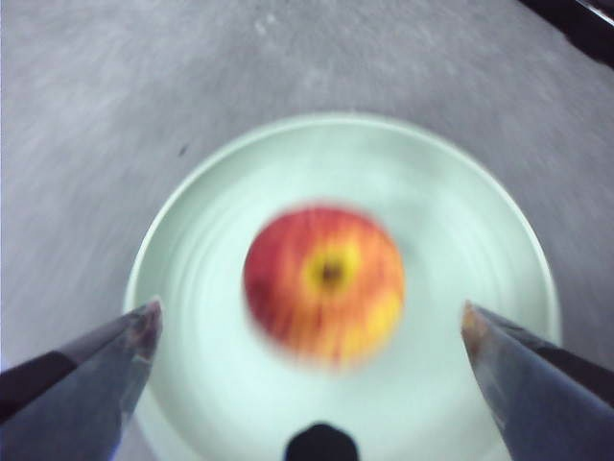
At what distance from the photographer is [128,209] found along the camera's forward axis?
24.8 centimetres

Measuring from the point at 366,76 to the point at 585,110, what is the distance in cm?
12.5

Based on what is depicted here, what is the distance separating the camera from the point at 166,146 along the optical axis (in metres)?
0.257

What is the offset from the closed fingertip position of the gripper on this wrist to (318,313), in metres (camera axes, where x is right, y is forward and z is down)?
(0.001, 0.028, 0.006)

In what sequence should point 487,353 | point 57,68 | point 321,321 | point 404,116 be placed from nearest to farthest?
point 487,353
point 321,321
point 404,116
point 57,68

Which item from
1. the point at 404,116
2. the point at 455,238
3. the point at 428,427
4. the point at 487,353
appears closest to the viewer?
the point at 487,353

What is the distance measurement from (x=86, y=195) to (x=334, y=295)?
0.172 meters

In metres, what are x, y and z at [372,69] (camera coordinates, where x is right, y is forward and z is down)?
(0.035, 0.262, -0.096)

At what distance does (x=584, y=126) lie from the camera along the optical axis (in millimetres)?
243

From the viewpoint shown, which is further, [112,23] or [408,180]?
[112,23]

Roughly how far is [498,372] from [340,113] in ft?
0.593

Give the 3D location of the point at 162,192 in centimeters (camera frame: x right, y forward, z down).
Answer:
(-8.7, 24.9, -2.1)

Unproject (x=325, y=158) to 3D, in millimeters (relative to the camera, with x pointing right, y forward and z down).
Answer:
(6, 246, -40)

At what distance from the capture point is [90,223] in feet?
0.810

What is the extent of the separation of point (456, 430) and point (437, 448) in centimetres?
1.1

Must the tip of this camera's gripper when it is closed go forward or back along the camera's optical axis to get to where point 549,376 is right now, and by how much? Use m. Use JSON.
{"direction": "back", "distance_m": 0.040}

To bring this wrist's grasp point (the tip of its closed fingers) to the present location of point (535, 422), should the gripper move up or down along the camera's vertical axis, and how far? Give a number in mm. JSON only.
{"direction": "down", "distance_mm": 18}

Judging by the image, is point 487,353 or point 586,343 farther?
point 586,343

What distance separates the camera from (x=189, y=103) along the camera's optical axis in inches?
10.40

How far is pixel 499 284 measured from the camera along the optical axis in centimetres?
21.4

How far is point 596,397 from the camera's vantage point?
82 mm

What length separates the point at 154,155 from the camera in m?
0.256

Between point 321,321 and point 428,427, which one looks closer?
point 321,321

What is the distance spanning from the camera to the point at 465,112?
250mm

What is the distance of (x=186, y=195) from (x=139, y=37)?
0.121 meters

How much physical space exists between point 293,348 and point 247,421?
67 mm

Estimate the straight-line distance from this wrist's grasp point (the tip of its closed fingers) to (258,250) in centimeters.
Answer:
4.5
